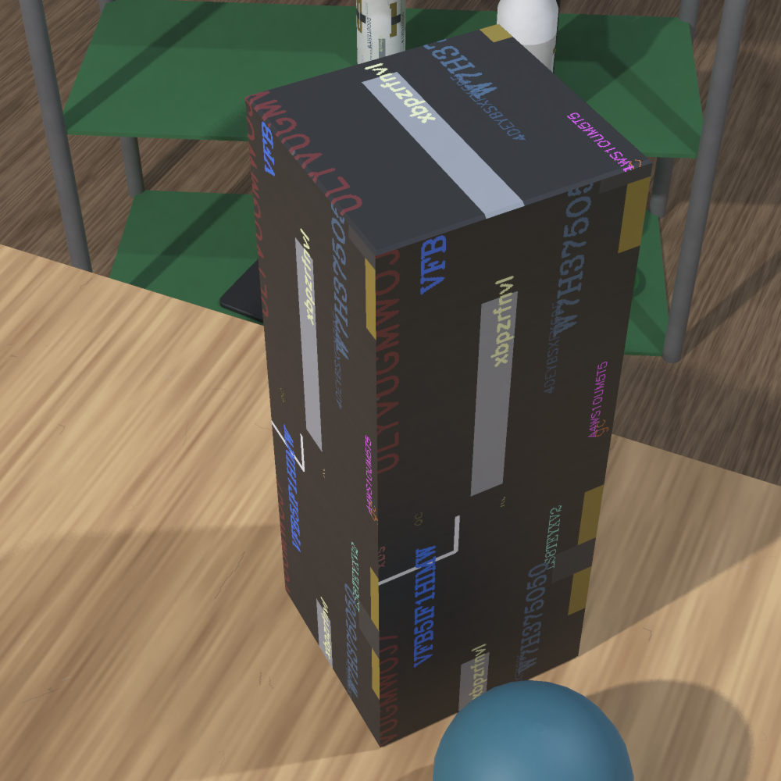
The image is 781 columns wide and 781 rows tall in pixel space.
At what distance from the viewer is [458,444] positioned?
377 mm

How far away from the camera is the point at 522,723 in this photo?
0.399 m

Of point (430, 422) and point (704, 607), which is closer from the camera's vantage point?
point (430, 422)

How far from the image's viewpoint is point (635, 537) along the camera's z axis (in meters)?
0.518

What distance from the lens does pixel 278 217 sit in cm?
37.1

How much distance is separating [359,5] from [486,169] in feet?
4.204

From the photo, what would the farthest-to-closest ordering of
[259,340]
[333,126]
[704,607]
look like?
[259,340] > [704,607] > [333,126]

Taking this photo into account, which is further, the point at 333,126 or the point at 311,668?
the point at 311,668

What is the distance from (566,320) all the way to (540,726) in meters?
0.112

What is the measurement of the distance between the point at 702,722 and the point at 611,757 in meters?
0.075

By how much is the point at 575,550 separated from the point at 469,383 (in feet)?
0.315

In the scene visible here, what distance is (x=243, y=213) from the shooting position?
6.241 feet

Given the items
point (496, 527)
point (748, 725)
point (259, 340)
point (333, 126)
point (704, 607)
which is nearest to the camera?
point (333, 126)

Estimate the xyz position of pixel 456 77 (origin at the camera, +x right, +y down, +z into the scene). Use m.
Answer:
(0.016, -0.078, 0.368)

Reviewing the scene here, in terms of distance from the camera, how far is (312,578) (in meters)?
0.463

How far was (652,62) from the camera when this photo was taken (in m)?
1.642

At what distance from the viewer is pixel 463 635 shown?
43.8 centimetres

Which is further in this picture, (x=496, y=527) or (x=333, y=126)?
(x=496, y=527)

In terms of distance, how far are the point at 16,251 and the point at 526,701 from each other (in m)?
0.333

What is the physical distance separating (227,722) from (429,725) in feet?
0.209

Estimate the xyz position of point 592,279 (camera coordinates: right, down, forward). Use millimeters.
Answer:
(49, -27, 360)

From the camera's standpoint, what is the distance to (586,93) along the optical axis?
5.242 ft

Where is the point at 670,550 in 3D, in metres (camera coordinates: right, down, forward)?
(0.097, 0.056, 0.514)
